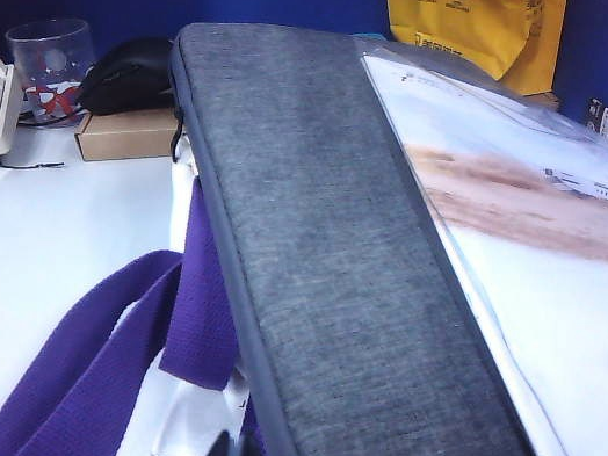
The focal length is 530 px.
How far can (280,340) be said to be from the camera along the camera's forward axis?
0.176 meters

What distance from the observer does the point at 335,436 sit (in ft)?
0.490

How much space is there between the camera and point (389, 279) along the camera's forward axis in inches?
7.87

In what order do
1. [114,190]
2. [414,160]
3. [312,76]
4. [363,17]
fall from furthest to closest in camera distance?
[363,17] > [114,190] > [312,76] > [414,160]

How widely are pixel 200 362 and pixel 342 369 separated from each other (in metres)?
0.078

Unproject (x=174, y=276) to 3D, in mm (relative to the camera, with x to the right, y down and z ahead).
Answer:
(-60, 22, 241)

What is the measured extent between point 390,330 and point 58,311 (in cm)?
22.6

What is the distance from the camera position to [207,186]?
25.0 cm

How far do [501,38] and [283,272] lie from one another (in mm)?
331

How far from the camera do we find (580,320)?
193mm

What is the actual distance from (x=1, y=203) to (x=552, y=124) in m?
0.417

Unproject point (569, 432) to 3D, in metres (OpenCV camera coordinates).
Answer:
(0.076, 0.059, 0.155)

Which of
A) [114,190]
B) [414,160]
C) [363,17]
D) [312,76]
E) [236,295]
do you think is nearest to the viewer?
[236,295]

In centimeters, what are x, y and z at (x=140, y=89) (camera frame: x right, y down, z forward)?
(-14.9, -12.6, 48.1)

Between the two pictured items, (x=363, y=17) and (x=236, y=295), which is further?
(x=363, y=17)

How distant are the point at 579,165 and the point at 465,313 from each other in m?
0.158

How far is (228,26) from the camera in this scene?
37.2 centimetres

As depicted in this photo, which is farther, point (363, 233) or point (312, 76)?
point (312, 76)

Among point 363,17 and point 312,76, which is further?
point 363,17

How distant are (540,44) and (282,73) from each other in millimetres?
237

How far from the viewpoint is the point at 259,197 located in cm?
23.6

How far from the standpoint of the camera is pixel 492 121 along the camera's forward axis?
30.9 cm

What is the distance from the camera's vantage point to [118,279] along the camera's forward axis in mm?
262
